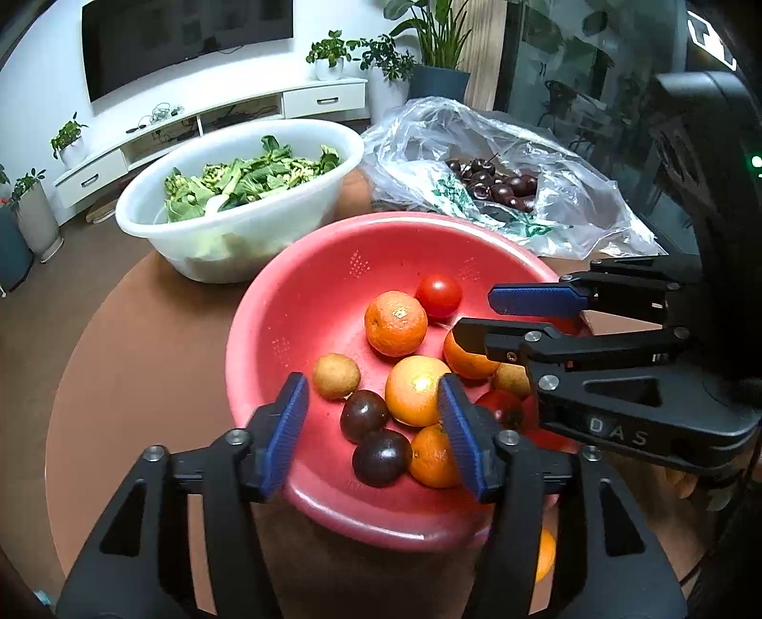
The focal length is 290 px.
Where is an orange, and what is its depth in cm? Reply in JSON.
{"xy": [415, 390], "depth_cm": 13.8}
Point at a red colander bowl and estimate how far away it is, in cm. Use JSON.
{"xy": [305, 304], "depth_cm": 16.6}
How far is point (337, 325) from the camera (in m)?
0.188
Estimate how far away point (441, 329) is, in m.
0.199
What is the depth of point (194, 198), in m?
0.217
